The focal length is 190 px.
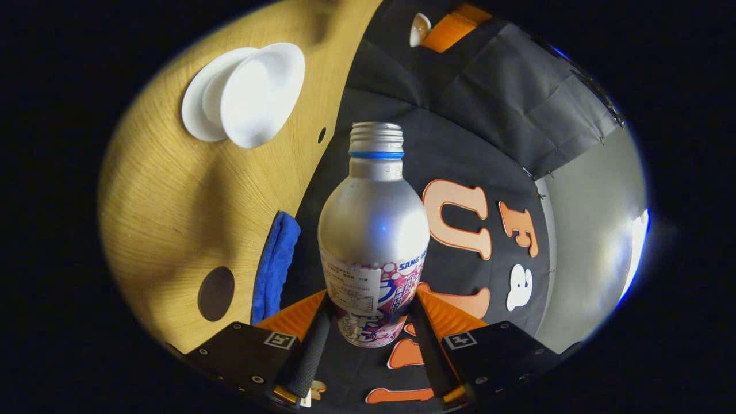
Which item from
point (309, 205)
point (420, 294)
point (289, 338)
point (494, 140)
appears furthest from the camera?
point (494, 140)

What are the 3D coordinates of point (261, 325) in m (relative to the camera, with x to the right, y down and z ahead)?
(-0.061, 0.073, 0.072)

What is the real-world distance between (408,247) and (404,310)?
0.06 m

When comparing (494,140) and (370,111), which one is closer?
(370,111)

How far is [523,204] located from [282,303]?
117.7cm

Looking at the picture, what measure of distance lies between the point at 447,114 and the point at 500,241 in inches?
24.55

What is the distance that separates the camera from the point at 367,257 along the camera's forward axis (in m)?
0.07

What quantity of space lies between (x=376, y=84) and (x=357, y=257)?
28.99 inches

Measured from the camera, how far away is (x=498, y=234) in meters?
0.60

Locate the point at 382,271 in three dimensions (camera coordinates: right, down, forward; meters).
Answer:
(0.005, 0.030, 0.077)

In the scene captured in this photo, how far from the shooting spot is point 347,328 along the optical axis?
10.8 cm

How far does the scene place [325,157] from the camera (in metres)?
0.54

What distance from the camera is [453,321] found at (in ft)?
0.27

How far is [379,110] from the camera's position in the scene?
56.8cm

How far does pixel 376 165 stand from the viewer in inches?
3.13

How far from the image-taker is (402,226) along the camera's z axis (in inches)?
3.07

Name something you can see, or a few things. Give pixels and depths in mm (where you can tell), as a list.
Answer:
- desk (167,190)
- coaster (215,293)
- blue cloth (275,264): 313 mm
- water bottle (374,230)
- open teacup (261,95)

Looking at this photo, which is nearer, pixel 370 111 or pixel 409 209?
pixel 409 209
